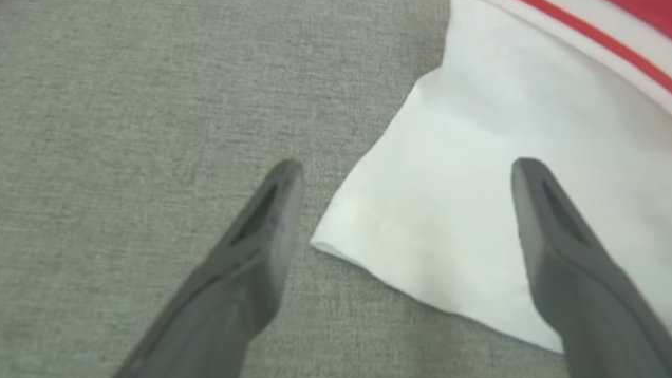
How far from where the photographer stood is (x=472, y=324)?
14.2 cm

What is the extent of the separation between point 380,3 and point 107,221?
0.472 feet

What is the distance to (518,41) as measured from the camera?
161mm

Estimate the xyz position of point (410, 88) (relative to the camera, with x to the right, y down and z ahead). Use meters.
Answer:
(0.029, -0.039, 0.190)

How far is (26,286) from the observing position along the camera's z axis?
0.468 ft

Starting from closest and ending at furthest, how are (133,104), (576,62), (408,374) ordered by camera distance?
(408,374) → (576,62) → (133,104)

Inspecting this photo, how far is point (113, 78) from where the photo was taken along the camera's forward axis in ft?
0.60

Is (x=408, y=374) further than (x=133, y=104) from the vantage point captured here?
No

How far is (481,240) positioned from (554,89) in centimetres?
5.7

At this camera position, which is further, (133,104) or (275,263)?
(133,104)

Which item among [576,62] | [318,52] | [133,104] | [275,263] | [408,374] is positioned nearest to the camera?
[275,263]

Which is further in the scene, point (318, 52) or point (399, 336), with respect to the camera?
point (318, 52)

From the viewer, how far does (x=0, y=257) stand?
14.6 cm

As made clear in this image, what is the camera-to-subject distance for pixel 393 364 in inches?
5.36

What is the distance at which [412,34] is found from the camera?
21.0cm

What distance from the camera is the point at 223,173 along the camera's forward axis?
6.46 inches

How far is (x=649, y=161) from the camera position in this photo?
143mm

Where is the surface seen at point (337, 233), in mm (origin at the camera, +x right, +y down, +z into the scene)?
(1, 13, 149)

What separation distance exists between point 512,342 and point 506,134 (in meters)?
0.07

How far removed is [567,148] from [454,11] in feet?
0.19

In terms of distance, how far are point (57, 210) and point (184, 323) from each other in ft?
0.32

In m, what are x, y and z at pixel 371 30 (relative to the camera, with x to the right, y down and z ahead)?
(0.015, -0.067, 0.210)

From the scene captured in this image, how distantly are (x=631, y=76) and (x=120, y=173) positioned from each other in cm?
16.0
